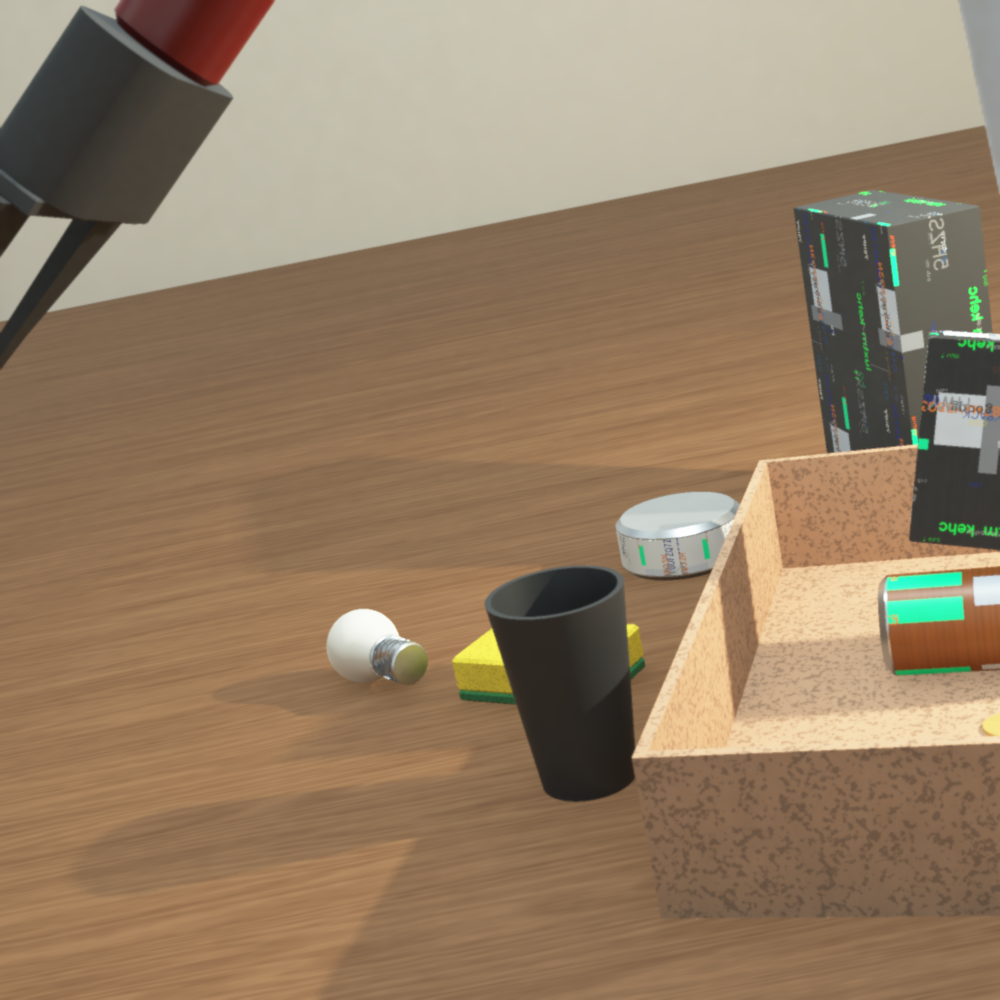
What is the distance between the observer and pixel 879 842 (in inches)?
24.68

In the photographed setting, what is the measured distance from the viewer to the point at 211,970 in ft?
2.279

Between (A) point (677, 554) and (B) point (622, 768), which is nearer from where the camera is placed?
(B) point (622, 768)

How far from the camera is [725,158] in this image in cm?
314.3

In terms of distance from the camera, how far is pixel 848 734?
2.578ft

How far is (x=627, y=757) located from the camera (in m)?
0.781

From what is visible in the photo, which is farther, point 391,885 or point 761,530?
point 761,530

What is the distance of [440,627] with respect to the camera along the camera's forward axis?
104.5cm

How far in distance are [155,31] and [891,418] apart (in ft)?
2.047

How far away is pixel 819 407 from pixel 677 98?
1.860m

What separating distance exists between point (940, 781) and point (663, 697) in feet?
0.429

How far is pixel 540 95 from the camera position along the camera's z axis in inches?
121.61

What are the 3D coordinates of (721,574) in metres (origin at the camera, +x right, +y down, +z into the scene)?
(0.115, 0.039, 0.828)

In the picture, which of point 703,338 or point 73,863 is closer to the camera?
point 73,863

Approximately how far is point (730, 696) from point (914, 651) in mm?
96

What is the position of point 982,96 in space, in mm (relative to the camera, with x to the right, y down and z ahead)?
(112, -93, 369)

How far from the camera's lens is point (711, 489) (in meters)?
1.219
